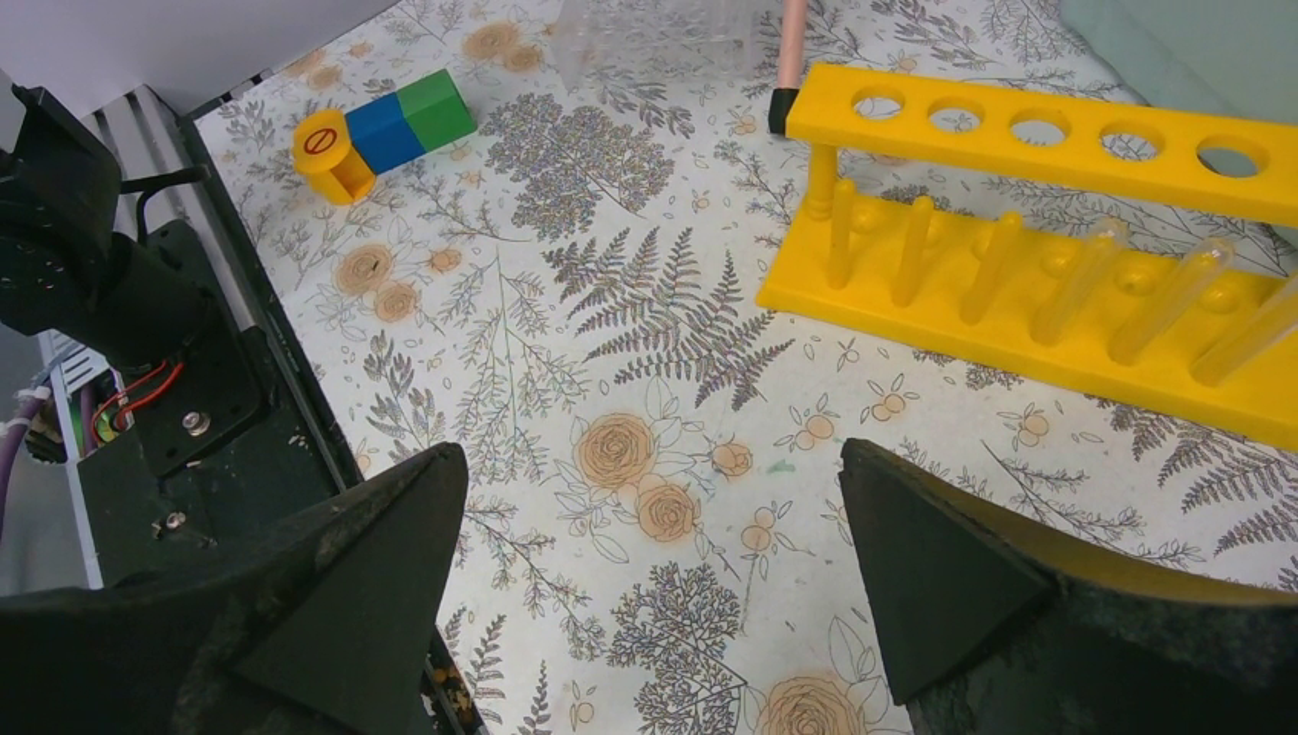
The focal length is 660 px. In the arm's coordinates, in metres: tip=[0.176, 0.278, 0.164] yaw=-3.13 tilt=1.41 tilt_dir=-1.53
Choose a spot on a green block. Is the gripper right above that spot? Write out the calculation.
Green block: at (435, 111)
Spot straight below the gripper: (727, 599)
Error right in the picture ~ -0.172 m
Error up in the picture ~ 0.312 m
Picture right, in the arm's axes = (cos(yaw), sin(yaw)) = (cos(-3.13), sin(-3.13)) = (-1.000, -0.012)
Picture up, in the arm's axes = (-sin(yaw), cos(yaw)) = (0.012, -1.000)
Move = error right * picture right + error up * picture up = -0.172 * (-1.000, -0.012) + 0.312 * (0.012, -1.000) = (0.176, -0.310) m
New position = tip + move = (0.176, 0.278) + (0.176, -0.310) = (0.352, -0.032) m
Length of the move = sqrt(0.176**2 + (-0.310)**2) = 0.356 m
Lined up (within 0.02 m)? 0.356 >= 0.02, so no
